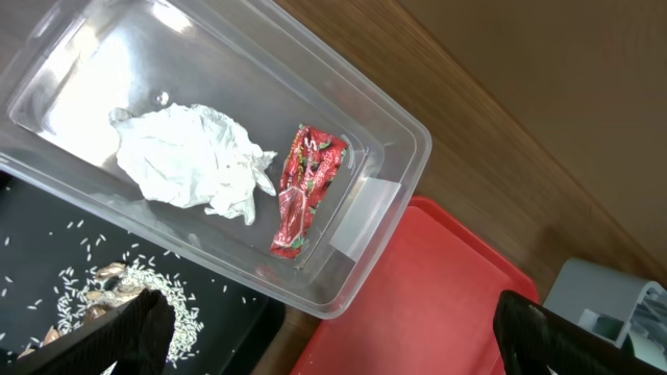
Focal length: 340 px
> Where's the crumpled napkin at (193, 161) relative to the claw, left or right?
Left
> Where's the red-and-white wrapper relative to the claw, left or right?
Left
> How far does the camera sit from the crumpled napkin?
29.4 centimetres
